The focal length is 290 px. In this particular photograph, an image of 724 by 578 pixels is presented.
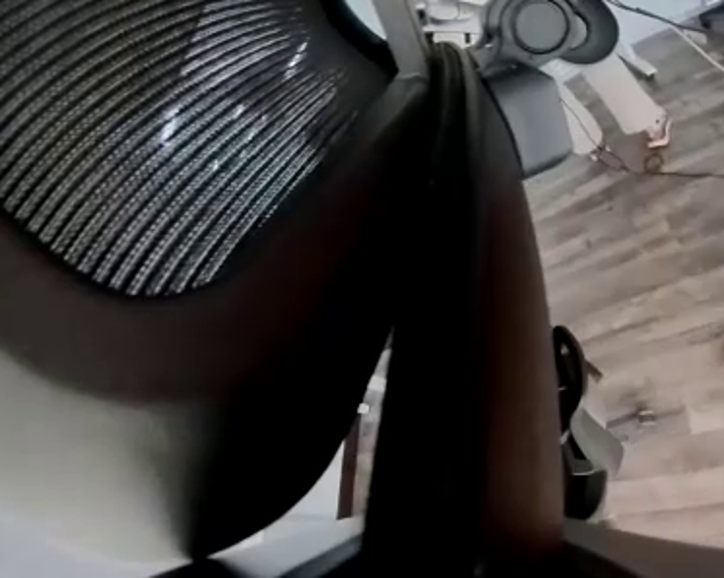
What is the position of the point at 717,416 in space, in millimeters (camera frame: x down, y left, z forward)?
(270, -912, 354)

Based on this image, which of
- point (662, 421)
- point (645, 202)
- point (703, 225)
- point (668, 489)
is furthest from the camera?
point (645, 202)

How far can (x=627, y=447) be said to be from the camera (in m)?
0.530

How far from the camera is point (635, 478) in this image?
1.519 feet

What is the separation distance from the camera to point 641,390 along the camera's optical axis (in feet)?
1.897

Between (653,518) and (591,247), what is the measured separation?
103.6 centimetres

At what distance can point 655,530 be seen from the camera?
0.335 meters

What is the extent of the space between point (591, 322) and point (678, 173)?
75.5 centimetres

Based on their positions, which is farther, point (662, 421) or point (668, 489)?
point (662, 421)

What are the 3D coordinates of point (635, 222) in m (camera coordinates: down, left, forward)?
(-0.340, -1.015, 0.851)

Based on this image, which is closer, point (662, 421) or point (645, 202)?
point (662, 421)

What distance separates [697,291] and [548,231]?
2.447ft

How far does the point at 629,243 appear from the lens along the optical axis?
83.8 cm

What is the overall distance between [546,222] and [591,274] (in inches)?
17.12

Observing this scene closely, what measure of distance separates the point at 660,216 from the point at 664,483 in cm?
96.6

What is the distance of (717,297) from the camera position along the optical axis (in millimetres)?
485

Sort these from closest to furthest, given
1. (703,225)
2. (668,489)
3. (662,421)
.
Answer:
(668,489) → (662,421) → (703,225)

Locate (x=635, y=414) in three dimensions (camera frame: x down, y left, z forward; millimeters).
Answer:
(331, -794, 559)

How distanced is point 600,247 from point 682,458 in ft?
2.795

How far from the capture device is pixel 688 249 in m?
0.626

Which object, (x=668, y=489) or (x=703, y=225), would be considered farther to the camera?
(x=703, y=225)

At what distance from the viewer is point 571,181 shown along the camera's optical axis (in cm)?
125.0

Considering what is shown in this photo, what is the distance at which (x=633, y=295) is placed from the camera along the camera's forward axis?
2.427 ft
